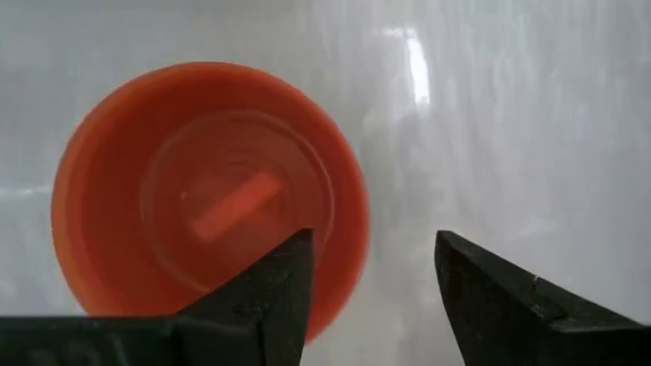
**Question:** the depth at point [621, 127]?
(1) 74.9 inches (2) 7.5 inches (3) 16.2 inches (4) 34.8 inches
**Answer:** 2

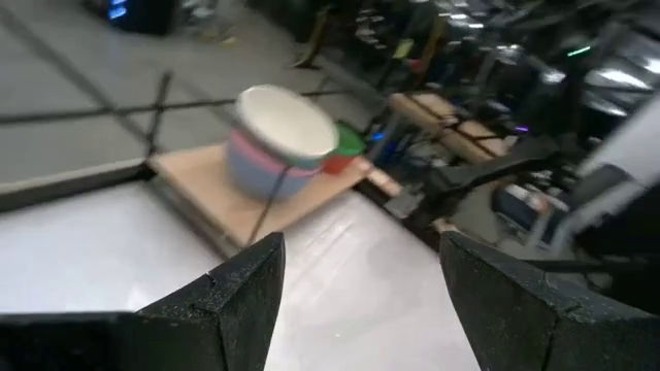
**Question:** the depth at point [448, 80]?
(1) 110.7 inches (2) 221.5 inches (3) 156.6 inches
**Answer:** 3

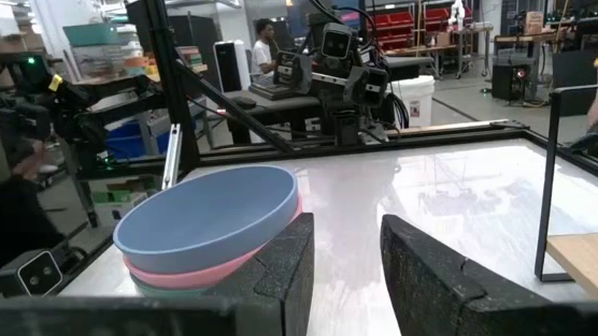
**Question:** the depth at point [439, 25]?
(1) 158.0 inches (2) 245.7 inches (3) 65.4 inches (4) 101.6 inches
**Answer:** 1

